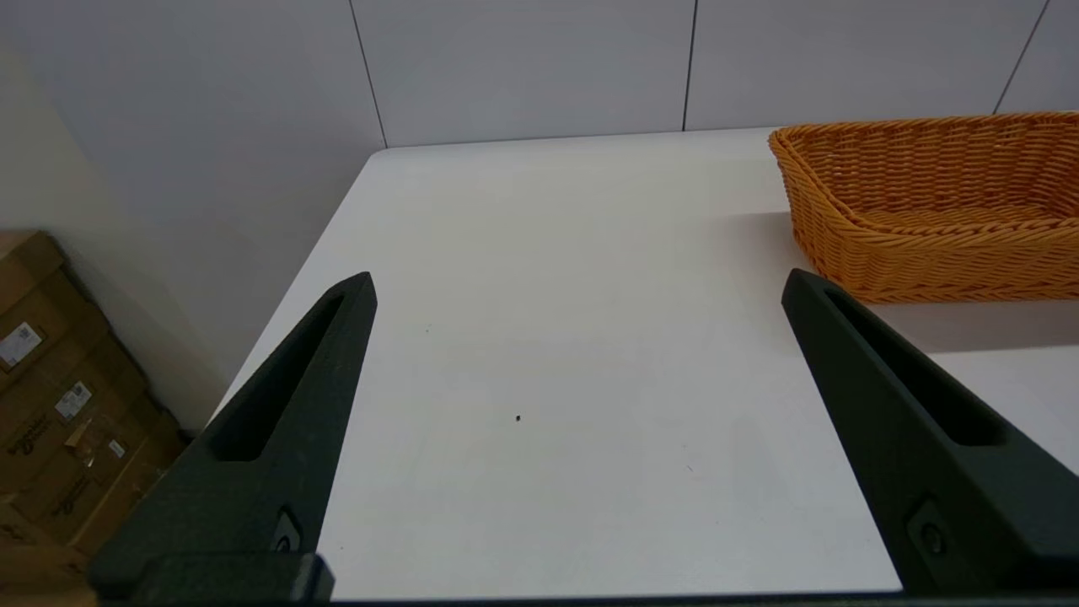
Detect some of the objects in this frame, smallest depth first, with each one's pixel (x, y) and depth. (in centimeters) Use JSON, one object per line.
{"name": "brown wicker basket", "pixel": [980, 207], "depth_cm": 51.5}
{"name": "brown cardboard box", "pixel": [26, 257], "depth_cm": 75.7}
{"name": "brown cardboard box", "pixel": [18, 402], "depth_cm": 76.1}
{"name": "brown cardboard box", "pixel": [38, 320], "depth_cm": 78.0}
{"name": "brown cardboard box", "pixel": [59, 501], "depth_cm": 81.9}
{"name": "brown cardboard box", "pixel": [106, 383], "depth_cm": 90.2}
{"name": "brown cardboard box", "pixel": [105, 445], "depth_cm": 90.5}

